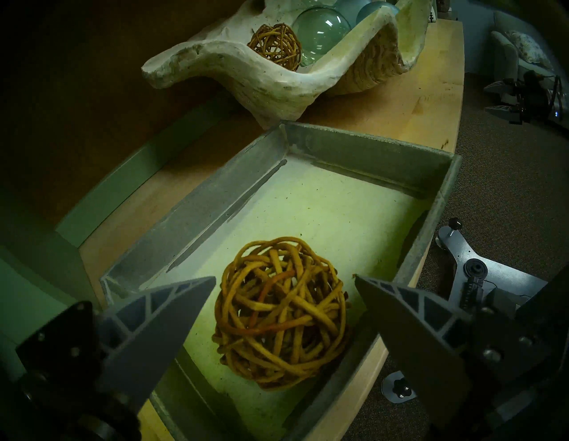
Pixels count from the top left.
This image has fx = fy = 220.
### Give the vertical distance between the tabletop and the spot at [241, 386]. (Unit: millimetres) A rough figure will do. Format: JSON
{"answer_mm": 0}

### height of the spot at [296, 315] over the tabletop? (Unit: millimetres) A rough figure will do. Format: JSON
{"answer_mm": 69}

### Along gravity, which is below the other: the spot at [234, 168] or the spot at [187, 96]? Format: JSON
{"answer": "spot at [234, 168]"}

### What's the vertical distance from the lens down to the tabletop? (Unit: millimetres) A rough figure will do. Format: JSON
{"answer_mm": 171}

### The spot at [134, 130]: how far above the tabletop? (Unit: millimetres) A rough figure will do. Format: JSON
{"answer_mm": 80}

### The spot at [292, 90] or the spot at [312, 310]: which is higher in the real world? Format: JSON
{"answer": "spot at [292, 90]"}

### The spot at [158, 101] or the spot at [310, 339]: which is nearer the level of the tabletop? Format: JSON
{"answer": "spot at [310, 339]"}

